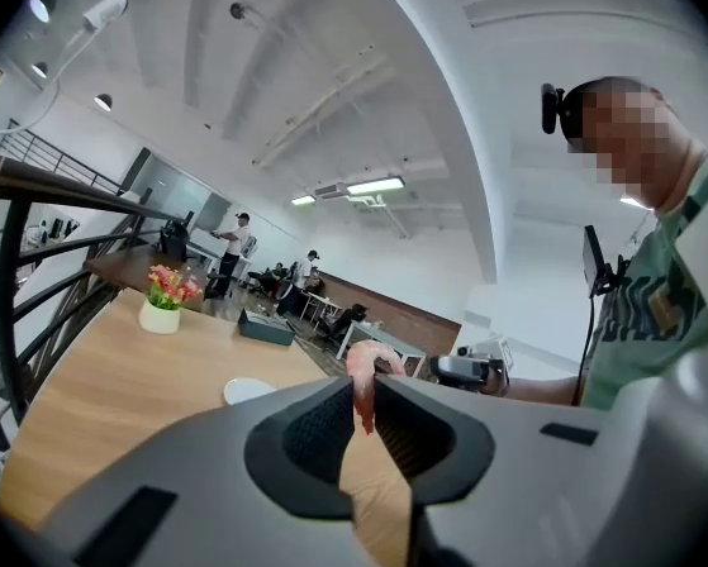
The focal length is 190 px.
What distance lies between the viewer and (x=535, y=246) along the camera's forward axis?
7.242 feet

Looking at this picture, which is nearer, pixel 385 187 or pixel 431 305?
pixel 385 187

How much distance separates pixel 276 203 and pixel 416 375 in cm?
595.1

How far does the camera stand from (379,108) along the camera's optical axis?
1.962 metres

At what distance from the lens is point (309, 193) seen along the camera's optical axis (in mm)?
4866

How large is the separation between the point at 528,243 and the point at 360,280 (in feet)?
11.044

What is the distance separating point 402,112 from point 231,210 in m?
5.932

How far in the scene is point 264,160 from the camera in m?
4.217

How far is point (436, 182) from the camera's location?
2647 mm

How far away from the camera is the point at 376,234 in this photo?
179.32 inches

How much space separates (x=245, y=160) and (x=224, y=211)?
1.874 metres

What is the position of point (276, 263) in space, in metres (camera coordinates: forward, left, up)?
(5.771, 2.441, 0.612)

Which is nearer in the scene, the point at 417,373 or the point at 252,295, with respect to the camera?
the point at 417,373

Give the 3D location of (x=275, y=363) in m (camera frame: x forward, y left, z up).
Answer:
(0.661, 0.295, -0.303)

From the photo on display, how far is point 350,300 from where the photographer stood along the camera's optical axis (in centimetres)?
450.4

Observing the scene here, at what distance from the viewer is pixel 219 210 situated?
211.24 inches

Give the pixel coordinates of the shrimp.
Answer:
(362, 384)
